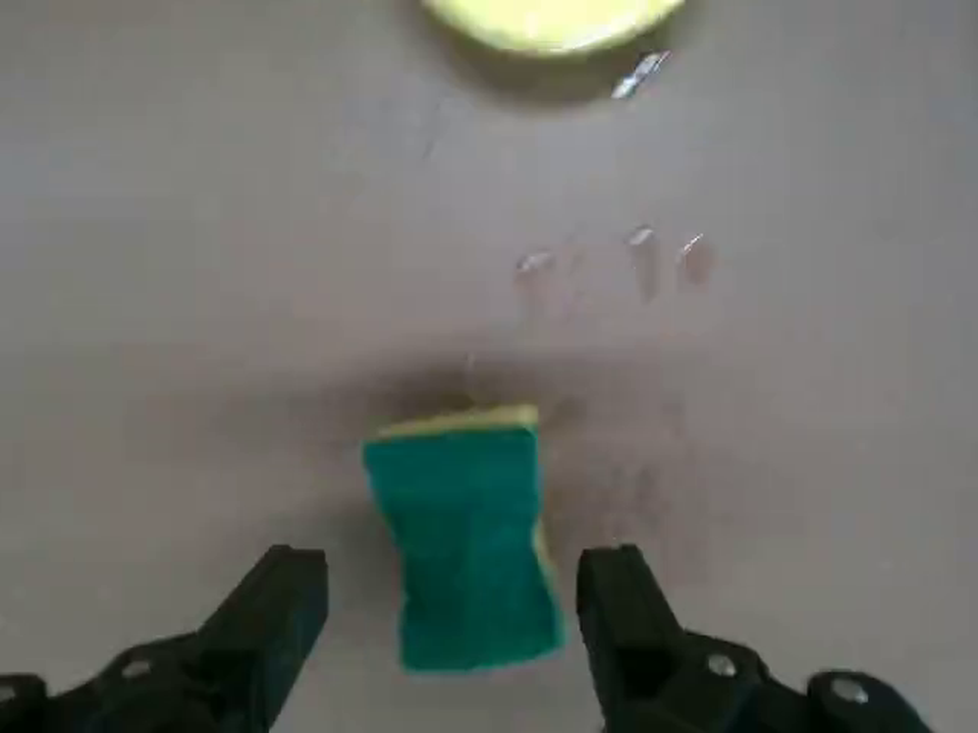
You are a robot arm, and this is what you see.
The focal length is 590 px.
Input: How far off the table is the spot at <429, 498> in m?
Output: 0.034 m
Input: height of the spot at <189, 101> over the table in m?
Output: 0.000 m
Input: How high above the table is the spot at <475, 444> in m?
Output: 0.033 m
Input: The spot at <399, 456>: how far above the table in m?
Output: 0.032 m
